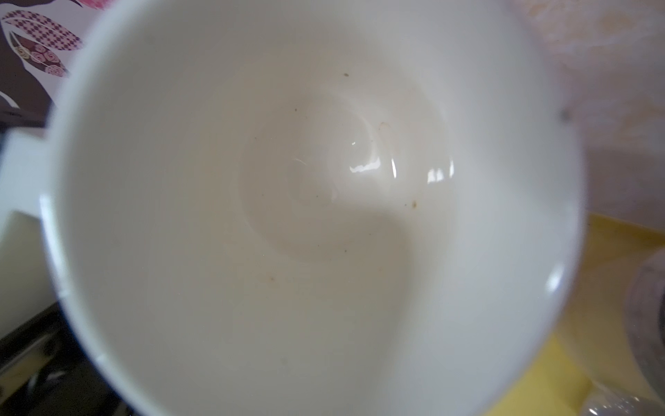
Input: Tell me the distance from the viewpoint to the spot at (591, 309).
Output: 17.6 centimeters.
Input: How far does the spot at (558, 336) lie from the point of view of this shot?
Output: 18.1 centimeters.
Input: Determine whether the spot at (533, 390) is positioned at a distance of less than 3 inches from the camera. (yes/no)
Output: No.
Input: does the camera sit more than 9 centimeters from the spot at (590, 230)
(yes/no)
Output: Yes.
